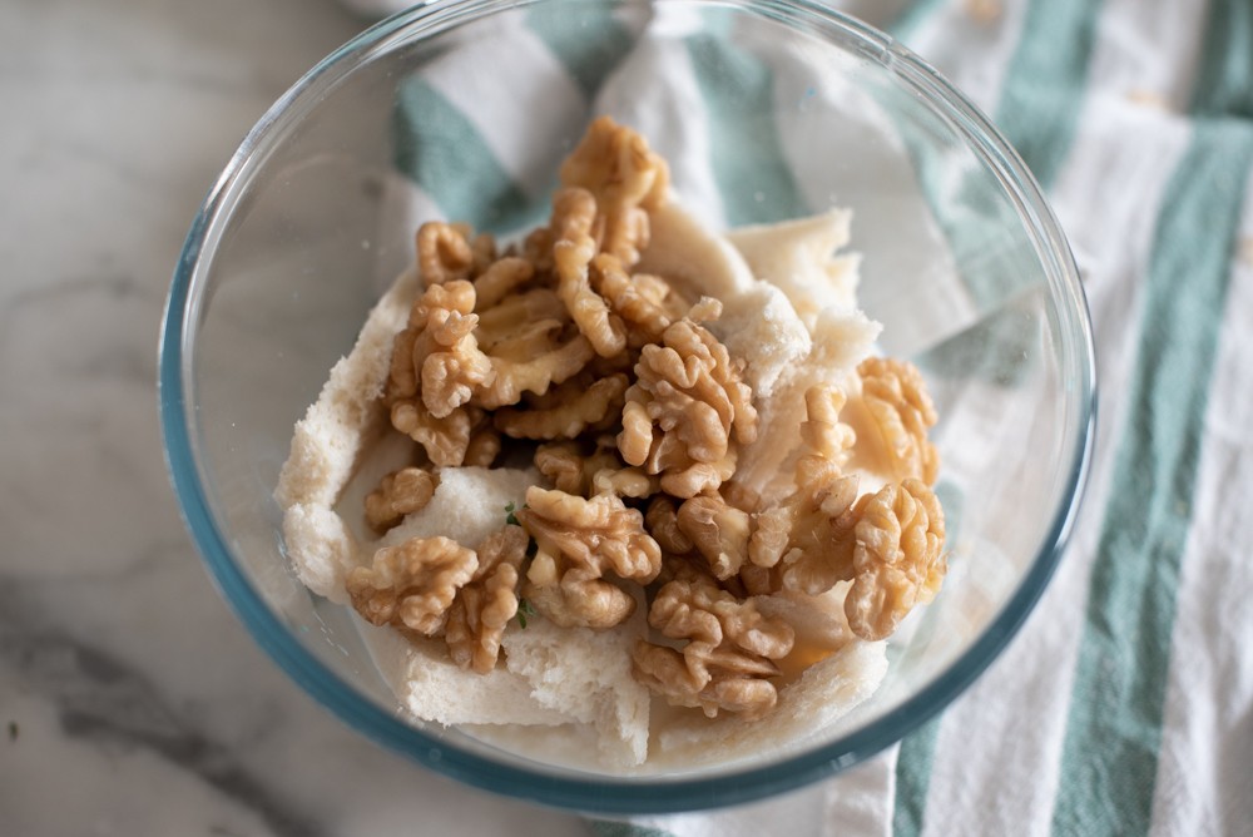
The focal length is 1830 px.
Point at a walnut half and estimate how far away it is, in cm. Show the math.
Pixel: (712, 650)
Edge pixels: (648, 619), (777, 692)
Span in the image = sqrt((777 - 648)^2 + (692 - 619)^2) = 148 px
Real span: about 2.8 cm
Depth = focal length * real span / span in the image = 1830 * 2.8 / 148 = 34.6 cm
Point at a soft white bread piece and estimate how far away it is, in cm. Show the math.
Pixel: (337, 449)
Edge pixels: (302, 579), (405, 273)
Span in the image = sqrt((405 - 302)^2 + (579 - 273)^2) = 323 px
Real span: about 6.6 cm
Depth = focal length * real span / span in the image = 1830 * 6.6 / 323 = 37.4 cm
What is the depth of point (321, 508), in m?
0.368
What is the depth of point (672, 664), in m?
0.352
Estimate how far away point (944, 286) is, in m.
0.430
